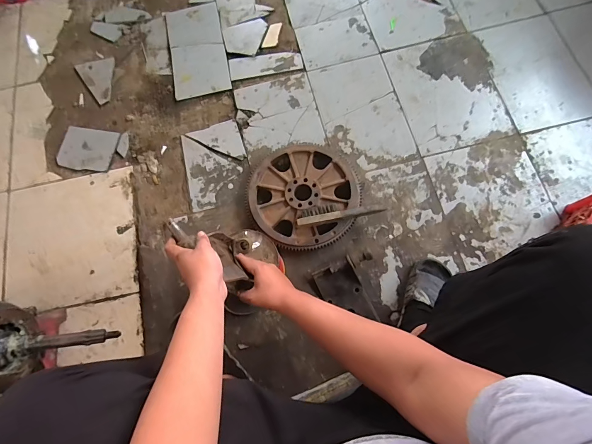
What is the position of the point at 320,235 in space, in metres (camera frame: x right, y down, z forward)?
(0.065, 0.037, 0.856)

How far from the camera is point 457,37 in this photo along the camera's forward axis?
1.00 m

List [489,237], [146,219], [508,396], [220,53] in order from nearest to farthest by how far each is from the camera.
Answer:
[508,396], [489,237], [146,219], [220,53]

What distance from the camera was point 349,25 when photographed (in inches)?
40.97

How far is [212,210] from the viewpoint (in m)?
0.93

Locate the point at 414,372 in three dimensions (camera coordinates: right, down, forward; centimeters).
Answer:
(14.9, 19.0, 40.9)

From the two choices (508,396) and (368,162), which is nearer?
(508,396)

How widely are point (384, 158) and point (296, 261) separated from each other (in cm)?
38.8

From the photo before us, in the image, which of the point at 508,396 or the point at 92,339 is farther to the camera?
the point at 92,339

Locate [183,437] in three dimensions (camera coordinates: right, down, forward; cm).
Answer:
(-11.7, 22.3, 33.6)

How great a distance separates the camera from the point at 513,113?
93.3cm

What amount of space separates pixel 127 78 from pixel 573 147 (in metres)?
1.31

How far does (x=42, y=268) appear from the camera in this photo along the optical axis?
3.001 feet

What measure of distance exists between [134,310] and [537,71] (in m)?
1.31

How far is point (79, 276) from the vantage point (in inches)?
35.67

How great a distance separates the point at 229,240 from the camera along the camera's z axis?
70.0cm

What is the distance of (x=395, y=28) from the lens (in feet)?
3.36

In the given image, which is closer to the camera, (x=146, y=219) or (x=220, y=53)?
(x=146, y=219)

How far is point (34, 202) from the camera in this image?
960 millimetres

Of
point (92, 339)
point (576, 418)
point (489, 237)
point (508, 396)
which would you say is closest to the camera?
point (576, 418)

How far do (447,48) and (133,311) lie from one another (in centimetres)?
119.5

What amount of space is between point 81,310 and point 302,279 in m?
0.61

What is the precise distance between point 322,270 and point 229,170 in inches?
15.89
